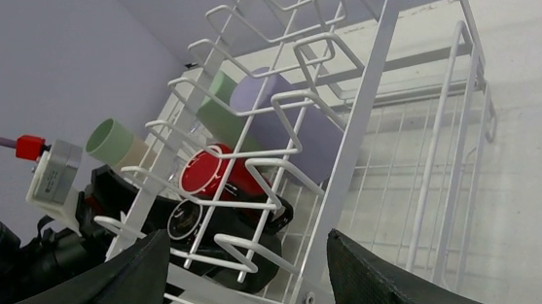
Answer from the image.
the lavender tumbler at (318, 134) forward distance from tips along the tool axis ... 0.218 m.
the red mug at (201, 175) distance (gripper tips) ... 0.297 m.
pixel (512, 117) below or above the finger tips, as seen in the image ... Above.
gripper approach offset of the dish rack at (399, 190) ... 0.181 m.
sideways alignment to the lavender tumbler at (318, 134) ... Right 0.074 m.
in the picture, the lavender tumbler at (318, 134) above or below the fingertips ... Above.
